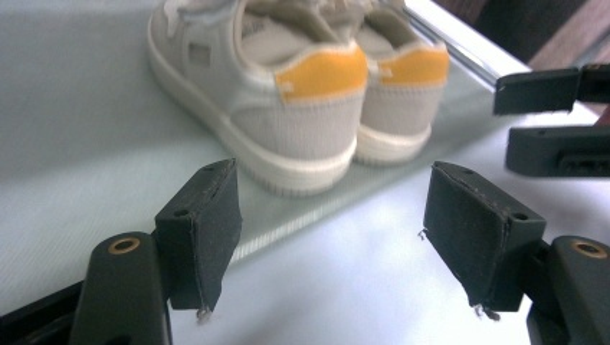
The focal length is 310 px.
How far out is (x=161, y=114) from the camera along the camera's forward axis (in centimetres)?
17.3

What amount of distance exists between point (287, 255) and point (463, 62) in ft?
0.992

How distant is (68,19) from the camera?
0.204m

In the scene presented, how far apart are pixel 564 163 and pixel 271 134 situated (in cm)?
12.9

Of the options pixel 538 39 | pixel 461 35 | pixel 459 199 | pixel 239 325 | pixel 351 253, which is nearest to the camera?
pixel 459 199

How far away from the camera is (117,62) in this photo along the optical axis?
19.0 cm

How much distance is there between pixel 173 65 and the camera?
0.173 m

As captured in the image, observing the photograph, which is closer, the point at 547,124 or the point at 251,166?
the point at 251,166

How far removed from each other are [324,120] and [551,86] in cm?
14.3

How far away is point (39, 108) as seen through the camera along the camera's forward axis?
155 mm

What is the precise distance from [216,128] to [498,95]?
0.170 meters

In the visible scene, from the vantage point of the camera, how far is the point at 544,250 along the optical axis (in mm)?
68

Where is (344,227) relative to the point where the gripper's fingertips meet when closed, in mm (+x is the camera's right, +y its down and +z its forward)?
(11, 21, 46)

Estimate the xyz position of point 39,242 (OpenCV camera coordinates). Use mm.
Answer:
(-100, 26, 116)

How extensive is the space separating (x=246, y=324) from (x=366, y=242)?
2.73 inches

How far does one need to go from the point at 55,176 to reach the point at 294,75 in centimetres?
11.2

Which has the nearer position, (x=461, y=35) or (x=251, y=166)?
(x=251, y=166)

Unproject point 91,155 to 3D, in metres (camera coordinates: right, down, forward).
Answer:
(-0.100, -0.008, 0.145)

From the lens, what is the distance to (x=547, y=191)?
0.733 ft

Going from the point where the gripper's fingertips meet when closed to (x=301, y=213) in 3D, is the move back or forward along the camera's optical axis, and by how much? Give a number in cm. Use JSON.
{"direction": "forward", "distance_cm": 3.9}

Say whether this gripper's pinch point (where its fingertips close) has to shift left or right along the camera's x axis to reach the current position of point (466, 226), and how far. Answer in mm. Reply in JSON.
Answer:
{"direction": "right", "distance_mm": 32}

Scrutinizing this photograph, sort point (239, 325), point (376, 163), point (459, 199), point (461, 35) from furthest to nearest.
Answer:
1. point (461, 35)
2. point (376, 163)
3. point (239, 325)
4. point (459, 199)

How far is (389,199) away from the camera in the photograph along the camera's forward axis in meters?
0.181

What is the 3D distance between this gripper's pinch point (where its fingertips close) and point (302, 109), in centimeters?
3.9

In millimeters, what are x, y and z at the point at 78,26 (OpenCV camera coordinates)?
(-148, -96, 203)

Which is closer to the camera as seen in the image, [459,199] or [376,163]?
[459,199]

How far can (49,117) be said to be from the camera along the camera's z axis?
153 mm
